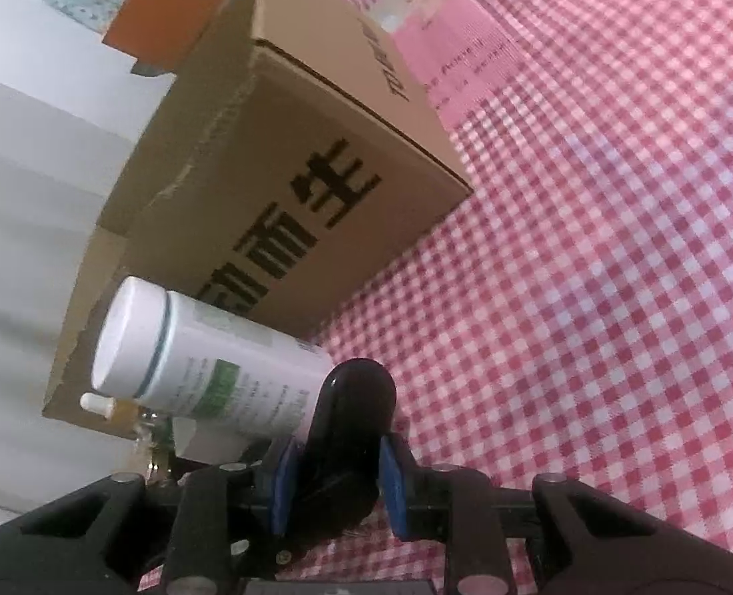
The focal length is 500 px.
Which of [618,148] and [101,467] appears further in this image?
[101,467]

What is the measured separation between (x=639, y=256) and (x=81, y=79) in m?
1.660

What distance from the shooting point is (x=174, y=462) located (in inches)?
11.32

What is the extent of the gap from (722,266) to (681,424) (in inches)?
1.81

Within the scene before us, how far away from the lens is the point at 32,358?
3.496 feet

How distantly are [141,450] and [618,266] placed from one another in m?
0.297

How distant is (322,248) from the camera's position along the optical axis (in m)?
0.215

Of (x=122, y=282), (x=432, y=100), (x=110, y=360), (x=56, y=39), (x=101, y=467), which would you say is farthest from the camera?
(x=56, y=39)

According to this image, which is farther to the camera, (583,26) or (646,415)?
(583,26)

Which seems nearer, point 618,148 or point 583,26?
point 618,148

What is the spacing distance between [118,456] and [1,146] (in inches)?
40.28

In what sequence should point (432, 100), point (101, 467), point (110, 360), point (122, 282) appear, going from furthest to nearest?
point (101, 467) → point (432, 100) → point (122, 282) → point (110, 360)

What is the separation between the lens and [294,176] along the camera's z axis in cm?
18.1

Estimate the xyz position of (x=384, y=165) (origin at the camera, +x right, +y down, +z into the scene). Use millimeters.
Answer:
(7, -50, 184)

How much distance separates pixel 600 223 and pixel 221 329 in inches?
5.85

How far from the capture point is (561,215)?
0.542 feet

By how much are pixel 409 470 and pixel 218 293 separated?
0.151m

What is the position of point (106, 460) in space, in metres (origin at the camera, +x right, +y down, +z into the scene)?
(-0.659, 0.410, 1.089)

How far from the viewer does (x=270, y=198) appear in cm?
18.7

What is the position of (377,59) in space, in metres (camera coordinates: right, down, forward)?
(0.007, -0.124, 0.238)

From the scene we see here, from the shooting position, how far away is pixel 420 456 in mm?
176

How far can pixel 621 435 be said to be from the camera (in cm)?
12.3

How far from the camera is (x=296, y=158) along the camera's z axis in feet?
0.575
